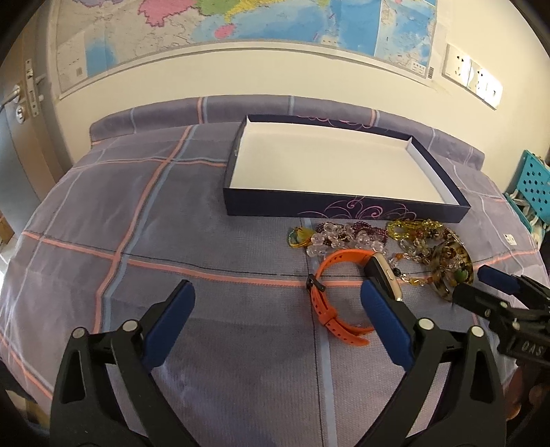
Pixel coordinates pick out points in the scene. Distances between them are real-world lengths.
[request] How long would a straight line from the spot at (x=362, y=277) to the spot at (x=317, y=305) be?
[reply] 2.0 inches
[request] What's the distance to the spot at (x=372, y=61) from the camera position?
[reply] 11.2 inches
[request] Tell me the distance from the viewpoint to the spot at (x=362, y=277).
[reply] 6.2 inches
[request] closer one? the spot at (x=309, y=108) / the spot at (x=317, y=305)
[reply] the spot at (x=317, y=305)
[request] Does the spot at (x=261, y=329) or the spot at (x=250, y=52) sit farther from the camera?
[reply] the spot at (x=250, y=52)
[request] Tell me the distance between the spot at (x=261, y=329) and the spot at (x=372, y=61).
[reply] 17.8 inches
